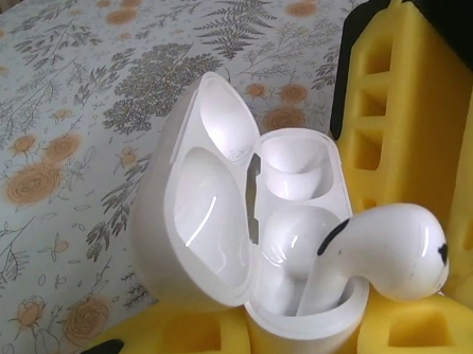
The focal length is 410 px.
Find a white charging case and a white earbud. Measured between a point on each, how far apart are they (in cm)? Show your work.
White charging case: pixel (196, 258), depth ≈ 6.5 cm
White earbud: pixel (391, 245), depth ≈ 6.5 cm
Difference in the image plane ≈ 3.1 cm
Depth difference = 6.5 - 6.5 = 0.0 cm
Distance = sqrt(difference in the image plane^2 + depth difference^2) = sqrt(3.1^2 + 0.0^2) = 3.1 cm
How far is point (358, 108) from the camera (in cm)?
10.3
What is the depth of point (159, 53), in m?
0.477
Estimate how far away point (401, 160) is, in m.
0.092
